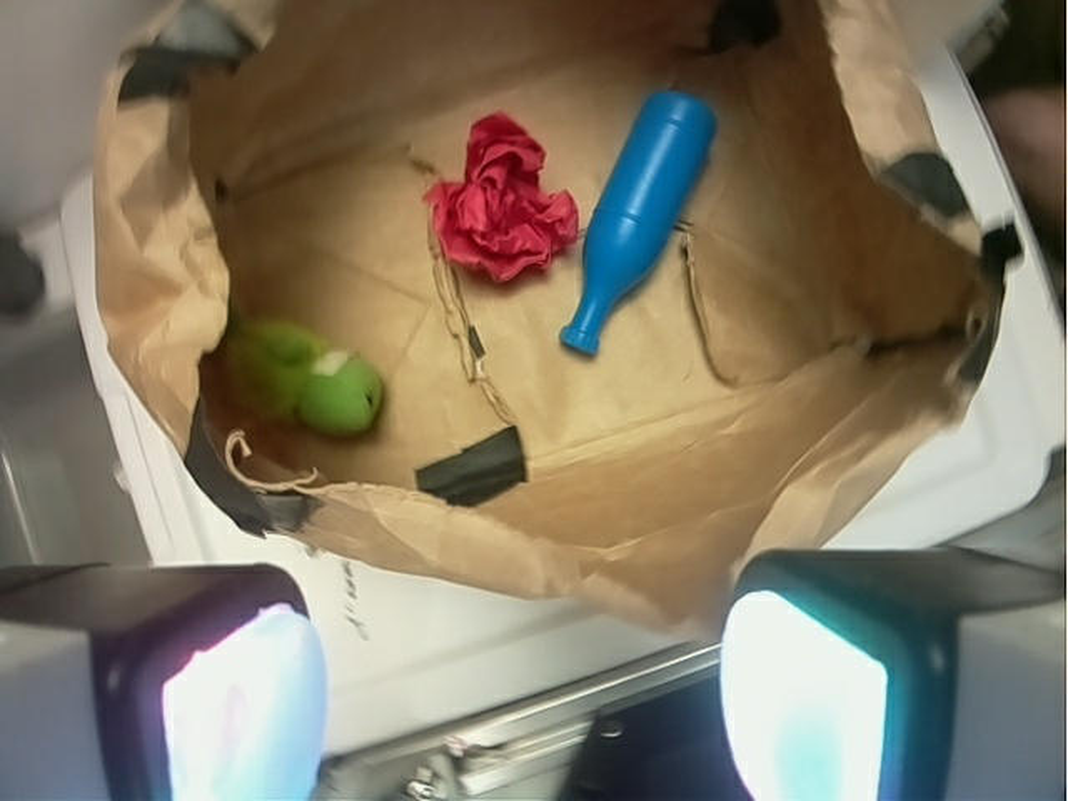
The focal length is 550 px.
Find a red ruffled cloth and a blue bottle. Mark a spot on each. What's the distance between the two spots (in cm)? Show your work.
Red ruffled cloth: pixel (498, 226), depth ≈ 21.5 cm
Blue bottle: pixel (664, 151), depth ≈ 21.4 cm
Offset in the image plane ≈ 7.3 cm
Depth offset = 21.5 − 21.4 = 0.1 cm
Distance = √(offset in the image plane² + depth offset²) = √(7.3² + 0.1²) = 7.3 cm
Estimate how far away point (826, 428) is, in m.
0.180
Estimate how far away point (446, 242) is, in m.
0.213
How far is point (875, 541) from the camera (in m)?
0.233
